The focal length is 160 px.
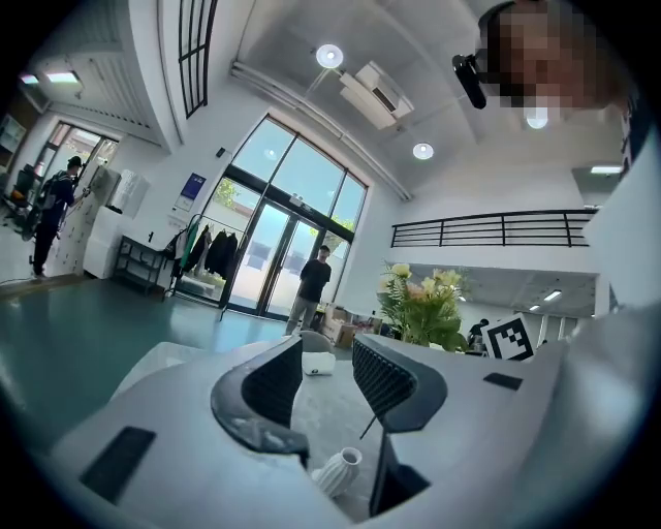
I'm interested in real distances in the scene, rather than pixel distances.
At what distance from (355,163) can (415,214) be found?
2.441 m

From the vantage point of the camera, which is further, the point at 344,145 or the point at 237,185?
the point at 344,145

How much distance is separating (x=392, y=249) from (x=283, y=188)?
3.636 m

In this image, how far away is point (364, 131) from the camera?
395.8cm

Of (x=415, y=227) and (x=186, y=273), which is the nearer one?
(x=186, y=273)

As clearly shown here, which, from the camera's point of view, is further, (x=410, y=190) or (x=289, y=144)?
(x=410, y=190)

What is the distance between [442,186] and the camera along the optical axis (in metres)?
3.897

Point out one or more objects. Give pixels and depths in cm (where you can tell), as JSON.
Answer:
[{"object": "flowers", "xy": [421, 305], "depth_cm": 21.8}, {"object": "vase", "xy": [338, 470]}]

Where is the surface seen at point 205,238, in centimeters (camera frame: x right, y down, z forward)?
(-203.0, -39.7, 213.9)

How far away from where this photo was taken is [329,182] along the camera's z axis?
4015 millimetres

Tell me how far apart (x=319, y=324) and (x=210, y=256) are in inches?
109.60

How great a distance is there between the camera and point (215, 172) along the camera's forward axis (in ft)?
7.439

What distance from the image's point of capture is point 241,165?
9.062ft

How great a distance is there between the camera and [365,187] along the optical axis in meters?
4.734

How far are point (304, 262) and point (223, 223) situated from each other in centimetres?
194.0

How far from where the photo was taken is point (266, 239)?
126.09 inches

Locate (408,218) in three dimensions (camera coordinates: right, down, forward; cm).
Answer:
(258.9, -144.6, 470.7)

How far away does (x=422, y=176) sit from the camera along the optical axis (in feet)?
15.060
